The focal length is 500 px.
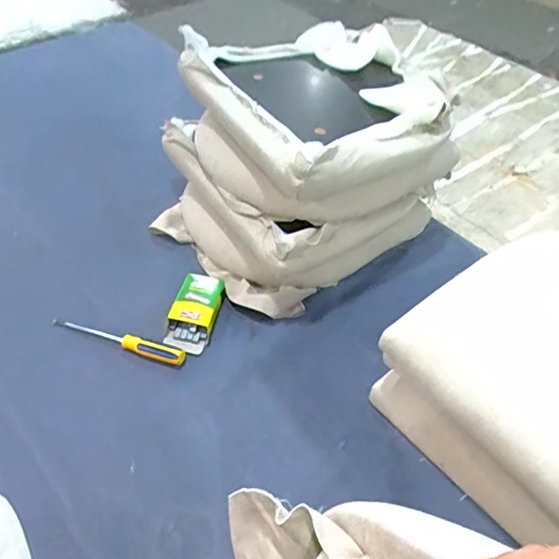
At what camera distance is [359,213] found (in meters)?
0.937

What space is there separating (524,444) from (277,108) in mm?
689

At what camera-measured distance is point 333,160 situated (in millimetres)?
781

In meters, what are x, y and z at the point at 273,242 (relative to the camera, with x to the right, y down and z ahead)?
(-0.011, -0.063, 0.857)

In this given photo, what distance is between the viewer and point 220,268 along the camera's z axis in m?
1.008

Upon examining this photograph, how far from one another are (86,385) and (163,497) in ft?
0.751

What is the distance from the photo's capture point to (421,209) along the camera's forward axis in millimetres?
1040

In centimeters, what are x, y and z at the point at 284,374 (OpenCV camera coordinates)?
(0.8, 16.2, 85.2)

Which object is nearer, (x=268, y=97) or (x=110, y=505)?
(x=110, y=505)

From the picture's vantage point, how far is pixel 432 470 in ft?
2.488

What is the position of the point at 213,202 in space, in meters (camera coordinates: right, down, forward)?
(-0.132, -0.155, 1.008)

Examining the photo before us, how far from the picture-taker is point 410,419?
778 millimetres

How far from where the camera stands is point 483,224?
227.2 centimetres

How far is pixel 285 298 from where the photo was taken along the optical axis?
95.1 centimetres

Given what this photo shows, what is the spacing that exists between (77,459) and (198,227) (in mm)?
514

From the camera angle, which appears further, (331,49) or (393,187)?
(331,49)

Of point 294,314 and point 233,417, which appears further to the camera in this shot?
point 294,314

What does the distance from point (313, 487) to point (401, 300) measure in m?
0.396

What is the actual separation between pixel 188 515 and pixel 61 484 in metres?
0.202

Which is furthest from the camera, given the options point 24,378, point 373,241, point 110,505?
point 373,241

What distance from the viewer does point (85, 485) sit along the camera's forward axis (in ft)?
2.478

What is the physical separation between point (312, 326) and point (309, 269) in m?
0.113

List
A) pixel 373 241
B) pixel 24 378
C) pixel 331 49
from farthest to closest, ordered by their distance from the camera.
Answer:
pixel 331 49 → pixel 373 241 → pixel 24 378
